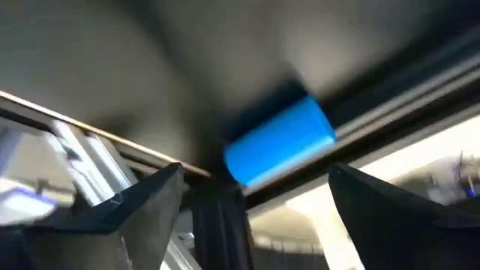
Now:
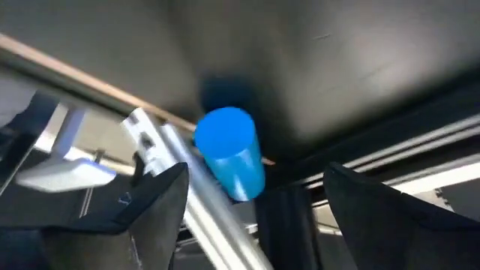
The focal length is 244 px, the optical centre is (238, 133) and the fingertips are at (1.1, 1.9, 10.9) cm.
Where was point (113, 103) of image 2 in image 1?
[22, 113]
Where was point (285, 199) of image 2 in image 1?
[220, 206]
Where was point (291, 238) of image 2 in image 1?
[225, 245]
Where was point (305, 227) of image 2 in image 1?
[238, 236]
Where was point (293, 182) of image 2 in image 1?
[226, 188]
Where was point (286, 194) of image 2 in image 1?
[221, 201]
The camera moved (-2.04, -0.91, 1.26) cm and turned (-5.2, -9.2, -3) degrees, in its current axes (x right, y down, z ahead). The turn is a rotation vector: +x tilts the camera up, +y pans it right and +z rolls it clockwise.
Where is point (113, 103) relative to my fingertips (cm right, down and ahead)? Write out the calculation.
Same point in image 1: (22, 113)
Lens distortion: too large to triangulate
Estimated depth ≈ 13.1 cm
Right of the camera = (x - centre x) × depth / focal length = (113 - 238) × 13.1 / 244 = -6.7 cm
Down from the camera = (y - centre y) × depth / focal length = (103 - 133) × 13.1 / 244 = -1.6 cm
Offset = (right, down, depth) - fingertips = (-6.7, -1.6, 13.1) - (1.1, 1.9, 10.9) = (-7.8, -3.5, 2.2) cm
If I closed now, would that point be between the fingertips? no
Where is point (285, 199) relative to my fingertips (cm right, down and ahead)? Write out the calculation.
Same point in image 1: (220, 206)
Lens distortion: small
Without the rotation = (220, 206) rotated by (5.2, 9.2, 3) degrees = (256, 182)
Shift in x = 256 - 285 = -29 px
Pixels from centre = 256 - 238 = 18 px
Depth = (focal length × move right - pixels from centre × move ahead) / shift = (244 × (-2.04) - 18 × 1.26) / (-29) = (-497.76 - 22.68) / (-29) = -520.44 / (-29) = 17.9 cm
Right of the camera = (x - centre x) × depth / focal length = (285 - 238) × 17.9 / 244 = 3.4 cm
Down from the camera = (y - centre y) × depth / focal length = (199 - 133) × 17.9 / 244 = 4.8 cm
Offset = (right, down, depth) - fingertips = (3.4, 4.8, 17.9) - (1.1, 1.9, 10.9) = (2.3, 2.9, 7.0) cm
If I closed now, would that point be between the fingertips? no
